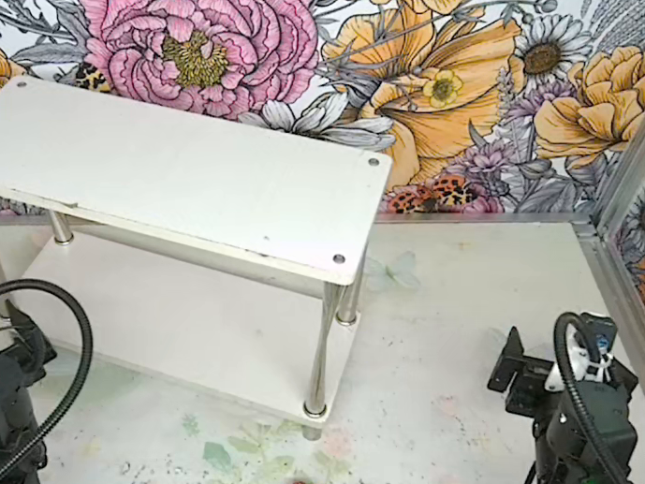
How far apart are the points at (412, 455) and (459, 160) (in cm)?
51.2
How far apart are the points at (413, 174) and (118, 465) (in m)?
0.681
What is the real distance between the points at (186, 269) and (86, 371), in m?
0.466
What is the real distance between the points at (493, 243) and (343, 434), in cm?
46.9
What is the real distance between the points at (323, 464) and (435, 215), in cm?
56.0
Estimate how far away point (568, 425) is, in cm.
63.9
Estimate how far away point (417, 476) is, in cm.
94.4
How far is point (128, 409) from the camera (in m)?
0.991
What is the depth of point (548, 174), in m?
1.218
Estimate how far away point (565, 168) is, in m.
1.205
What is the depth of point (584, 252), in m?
1.200
